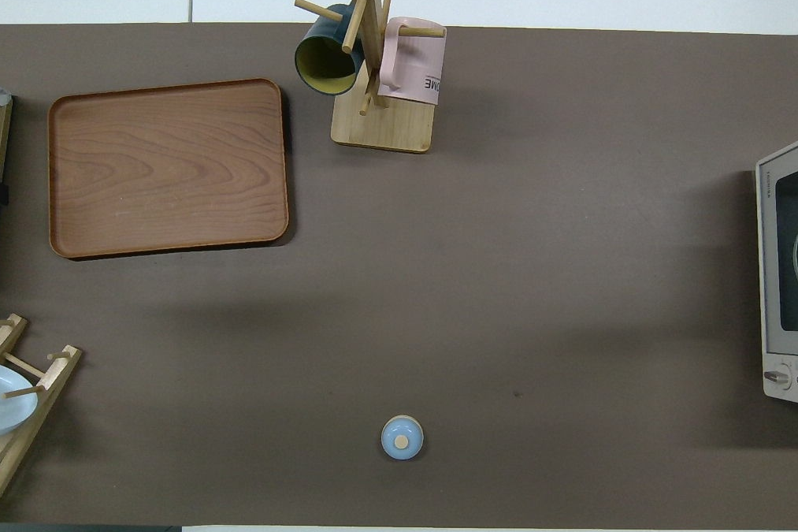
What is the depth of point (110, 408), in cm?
83.0
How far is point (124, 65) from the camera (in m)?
0.880
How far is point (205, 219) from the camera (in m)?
0.849
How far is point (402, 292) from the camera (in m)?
0.850
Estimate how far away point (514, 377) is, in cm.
84.2
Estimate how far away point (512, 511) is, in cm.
81.8
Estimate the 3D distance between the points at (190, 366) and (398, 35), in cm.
57.5
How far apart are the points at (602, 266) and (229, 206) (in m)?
0.596
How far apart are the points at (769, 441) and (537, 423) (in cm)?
36.1
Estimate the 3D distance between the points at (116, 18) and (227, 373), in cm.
60.9
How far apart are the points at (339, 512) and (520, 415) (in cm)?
31.3
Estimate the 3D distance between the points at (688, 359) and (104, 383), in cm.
90.9
